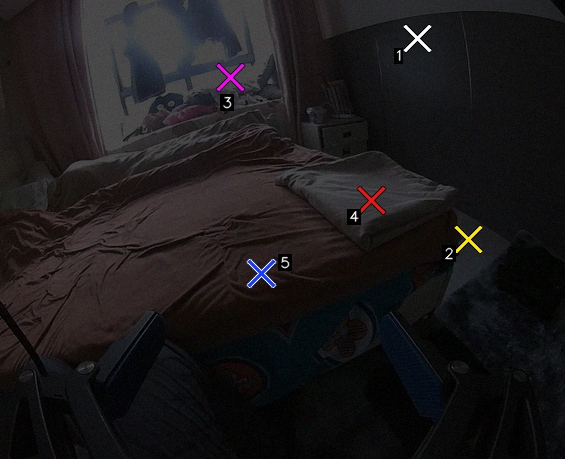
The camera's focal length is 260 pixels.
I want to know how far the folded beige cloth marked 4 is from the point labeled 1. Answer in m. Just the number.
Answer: 1.175
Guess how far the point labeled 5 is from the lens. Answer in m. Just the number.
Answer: 0.425
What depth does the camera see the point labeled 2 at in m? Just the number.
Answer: 1.024
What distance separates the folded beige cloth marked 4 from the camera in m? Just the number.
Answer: 0.485
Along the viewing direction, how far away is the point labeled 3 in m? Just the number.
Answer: 2.167
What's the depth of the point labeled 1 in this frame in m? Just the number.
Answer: 0.971
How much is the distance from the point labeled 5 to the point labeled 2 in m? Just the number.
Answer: 1.074
